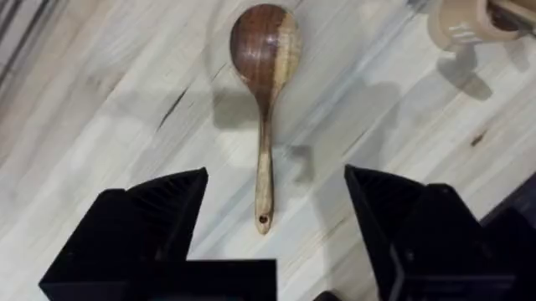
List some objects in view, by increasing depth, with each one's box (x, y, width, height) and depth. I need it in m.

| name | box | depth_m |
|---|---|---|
| wooden spoon | [230, 4, 71, 230] | 0.284 |
| beige cup | [429, 0, 92, 49] | 0.284 |

